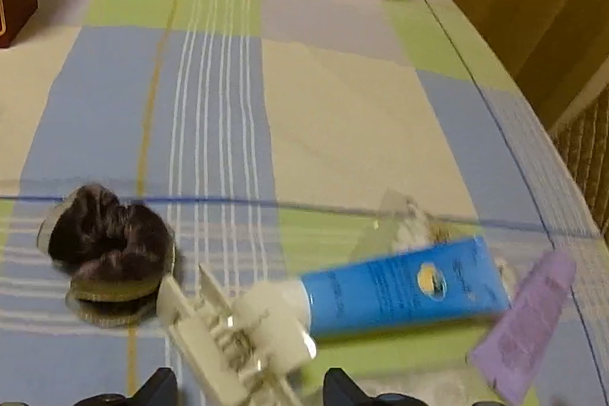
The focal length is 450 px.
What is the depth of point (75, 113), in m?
0.24
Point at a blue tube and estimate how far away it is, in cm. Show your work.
Location: (448, 280)
Opposite edges: (398, 253), (411, 323)
Size in pixels = sqrt((411 - 398)**2 + (323 - 253)**2) = 71 px
Actual size ~ 3.3 cm
Depth = focal length * actual size / size in pixels = 450 * 3.3 / 71 = 20.9 cm
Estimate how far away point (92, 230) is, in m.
0.17
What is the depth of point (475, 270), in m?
0.21
